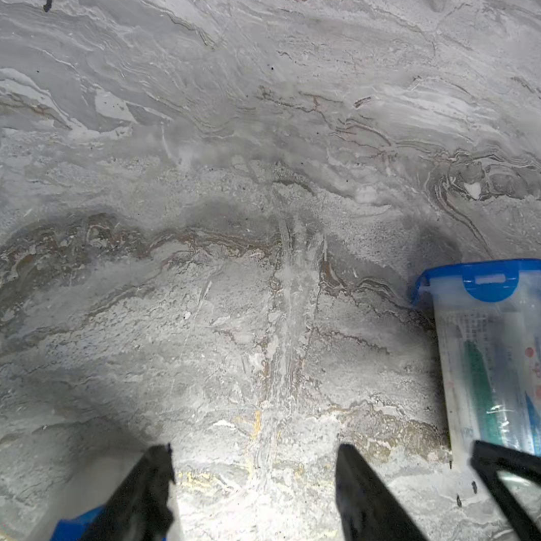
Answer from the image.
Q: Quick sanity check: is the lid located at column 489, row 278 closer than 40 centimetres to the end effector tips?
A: Yes.
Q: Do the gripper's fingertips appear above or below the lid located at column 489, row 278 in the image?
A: Below.
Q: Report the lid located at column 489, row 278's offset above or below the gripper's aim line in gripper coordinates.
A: Down by 2.9 centimetres.
